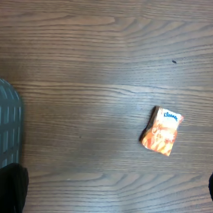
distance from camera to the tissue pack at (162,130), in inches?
13 in from the camera.
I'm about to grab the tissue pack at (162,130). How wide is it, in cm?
About 5 cm.
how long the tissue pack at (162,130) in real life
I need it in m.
0.07 m, roughly.
